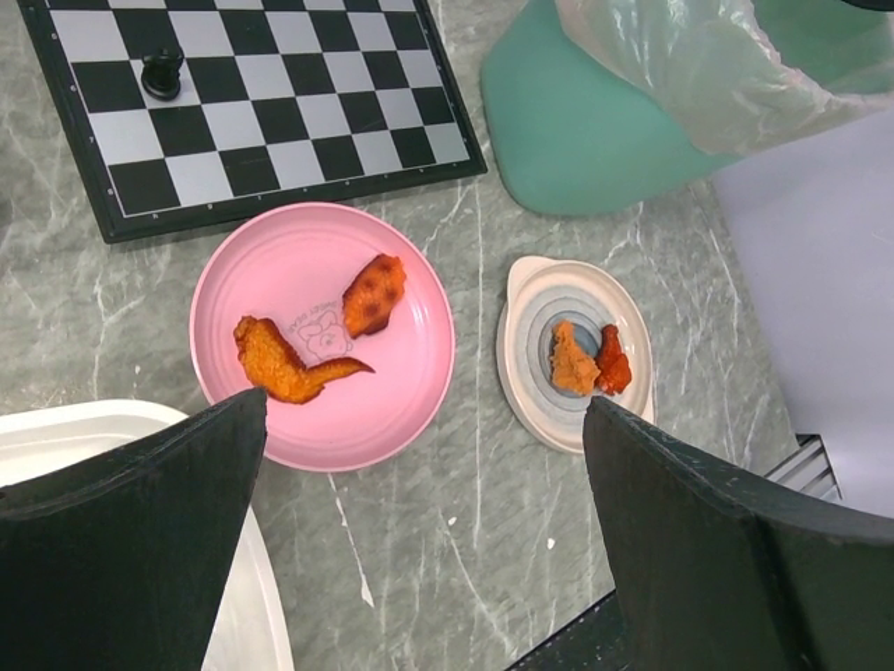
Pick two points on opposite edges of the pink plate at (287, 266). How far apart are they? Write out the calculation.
Actual size ≈ 19.8 cm
Opposite edges: (224, 242), (423, 427)
Size in pixels = √((423 − 224)² + (427 − 242)²) = 272 px
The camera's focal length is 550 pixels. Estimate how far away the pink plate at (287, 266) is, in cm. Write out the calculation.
Depth = focal length × actual size / size in pixels = 550 × 19.8 / 272 = 40.0 cm
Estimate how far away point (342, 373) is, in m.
0.41
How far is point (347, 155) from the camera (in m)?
0.44
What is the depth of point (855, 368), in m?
0.68
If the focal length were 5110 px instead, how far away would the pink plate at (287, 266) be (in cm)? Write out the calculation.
Depth = focal length × actual size / size in pixels = 5110 × 19.8 / 272 = 372.0 cm
